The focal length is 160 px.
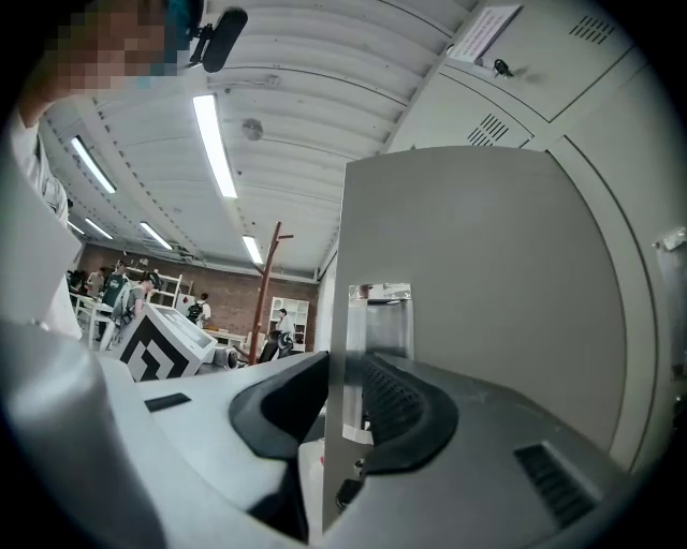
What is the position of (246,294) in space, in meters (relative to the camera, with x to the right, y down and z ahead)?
(-2.819, 0.588, 4.205)

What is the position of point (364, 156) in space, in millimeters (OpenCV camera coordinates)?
(210, -1279, 1526)

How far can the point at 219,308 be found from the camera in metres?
3.899

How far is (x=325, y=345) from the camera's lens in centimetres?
345.2

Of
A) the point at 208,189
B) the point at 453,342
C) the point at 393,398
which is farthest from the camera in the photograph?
the point at 208,189

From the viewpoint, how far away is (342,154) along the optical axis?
1.523m

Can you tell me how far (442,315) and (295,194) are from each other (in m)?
2.396

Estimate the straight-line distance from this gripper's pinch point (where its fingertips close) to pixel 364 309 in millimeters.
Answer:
35

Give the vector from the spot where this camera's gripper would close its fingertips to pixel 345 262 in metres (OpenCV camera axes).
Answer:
(0.007, -0.062, 0.021)

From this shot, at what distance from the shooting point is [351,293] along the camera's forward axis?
119 mm

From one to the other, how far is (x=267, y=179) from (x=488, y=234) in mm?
2358

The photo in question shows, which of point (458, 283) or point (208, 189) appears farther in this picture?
point (208, 189)

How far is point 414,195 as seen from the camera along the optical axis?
120mm

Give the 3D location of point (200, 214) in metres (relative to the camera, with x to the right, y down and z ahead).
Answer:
(-2.675, -1.090, 2.310)

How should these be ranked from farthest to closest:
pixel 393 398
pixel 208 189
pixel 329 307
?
1. pixel 329 307
2. pixel 208 189
3. pixel 393 398

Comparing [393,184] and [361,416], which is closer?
[361,416]

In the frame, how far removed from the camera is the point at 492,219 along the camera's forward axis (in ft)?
0.309

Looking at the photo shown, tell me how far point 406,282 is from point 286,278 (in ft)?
14.888

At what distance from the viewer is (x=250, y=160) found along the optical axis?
59.24 inches

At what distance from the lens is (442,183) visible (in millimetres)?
113

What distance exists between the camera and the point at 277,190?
6.532ft

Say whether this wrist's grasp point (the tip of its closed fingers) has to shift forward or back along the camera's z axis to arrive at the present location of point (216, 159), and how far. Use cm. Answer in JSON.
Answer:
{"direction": "forward", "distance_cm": 98.4}

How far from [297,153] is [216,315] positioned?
464.4cm

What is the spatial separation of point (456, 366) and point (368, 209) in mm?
136

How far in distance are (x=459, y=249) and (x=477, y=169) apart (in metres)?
0.083

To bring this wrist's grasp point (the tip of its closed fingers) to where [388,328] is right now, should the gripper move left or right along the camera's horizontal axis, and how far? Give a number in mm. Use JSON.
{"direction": "right", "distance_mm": 36}

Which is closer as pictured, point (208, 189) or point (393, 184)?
point (393, 184)
